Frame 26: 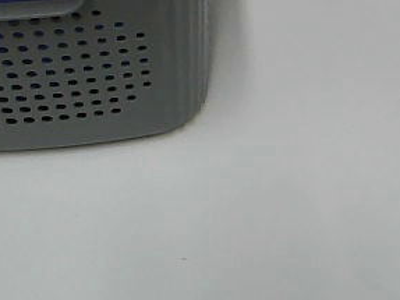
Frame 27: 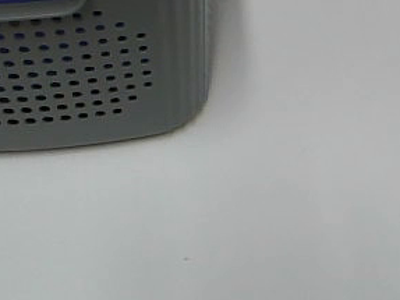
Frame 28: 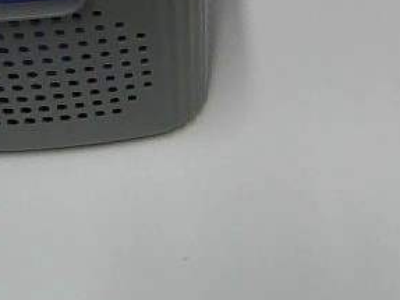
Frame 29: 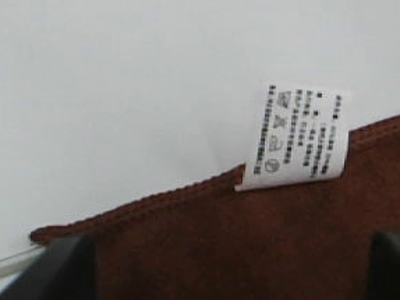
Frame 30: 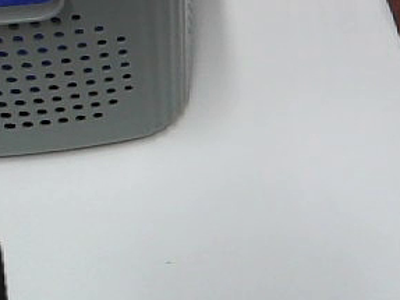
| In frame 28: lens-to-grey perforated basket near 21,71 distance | 37cm |
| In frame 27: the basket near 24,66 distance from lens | 37cm |
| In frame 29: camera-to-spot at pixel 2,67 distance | 23cm |
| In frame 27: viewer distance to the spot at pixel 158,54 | 38cm |
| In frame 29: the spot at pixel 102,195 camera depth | 20cm |
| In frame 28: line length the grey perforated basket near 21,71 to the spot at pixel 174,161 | 11cm |
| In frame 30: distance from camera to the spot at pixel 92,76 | 38cm |
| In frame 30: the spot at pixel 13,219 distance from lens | 42cm |
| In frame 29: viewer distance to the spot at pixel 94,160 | 21cm |
